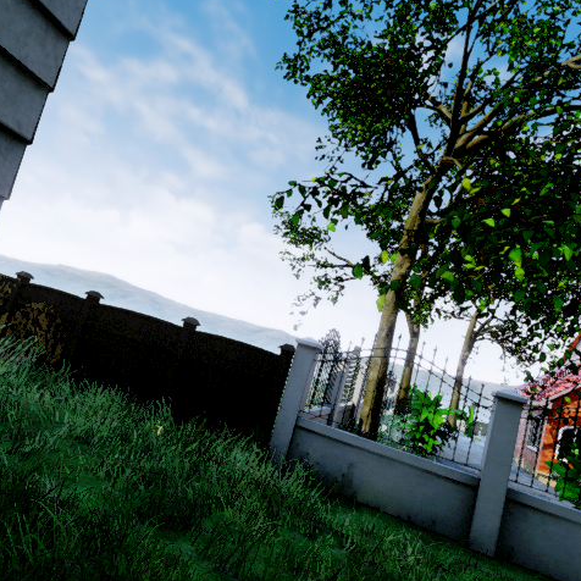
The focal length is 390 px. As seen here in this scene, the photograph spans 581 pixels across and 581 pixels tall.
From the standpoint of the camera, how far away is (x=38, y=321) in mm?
9193

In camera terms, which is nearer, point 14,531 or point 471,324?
point 14,531

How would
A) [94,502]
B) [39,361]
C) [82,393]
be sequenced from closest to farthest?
[94,502]
[82,393]
[39,361]

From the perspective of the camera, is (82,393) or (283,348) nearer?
(283,348)

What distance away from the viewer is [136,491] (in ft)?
14.4

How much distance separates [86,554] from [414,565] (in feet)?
10.3

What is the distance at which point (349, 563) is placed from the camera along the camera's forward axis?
4.04 metres

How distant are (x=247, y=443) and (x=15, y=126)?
6.20 meters

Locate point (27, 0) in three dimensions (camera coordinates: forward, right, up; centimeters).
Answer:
(155, -99, 110)

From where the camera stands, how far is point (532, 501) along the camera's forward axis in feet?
17.6

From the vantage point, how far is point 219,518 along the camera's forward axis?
14.1ft

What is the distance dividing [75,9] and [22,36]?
0.95 feet

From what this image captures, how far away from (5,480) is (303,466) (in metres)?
4.17

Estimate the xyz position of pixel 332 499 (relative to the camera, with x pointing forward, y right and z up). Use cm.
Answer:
(587, 66, -321)

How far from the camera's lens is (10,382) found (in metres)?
7.40

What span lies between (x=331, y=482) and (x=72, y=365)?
5.98 m

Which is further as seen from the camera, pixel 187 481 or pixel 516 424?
pixel 516 424

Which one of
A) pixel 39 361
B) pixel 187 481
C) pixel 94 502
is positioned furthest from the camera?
pixel 39 361

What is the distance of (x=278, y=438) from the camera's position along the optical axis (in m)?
6.71

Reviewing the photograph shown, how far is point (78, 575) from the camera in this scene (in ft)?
8.75

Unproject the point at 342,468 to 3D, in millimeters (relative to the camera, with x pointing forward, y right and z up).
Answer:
(6316, 869, -2929)

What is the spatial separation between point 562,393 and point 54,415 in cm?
1894

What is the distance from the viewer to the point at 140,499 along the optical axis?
4.22 meters
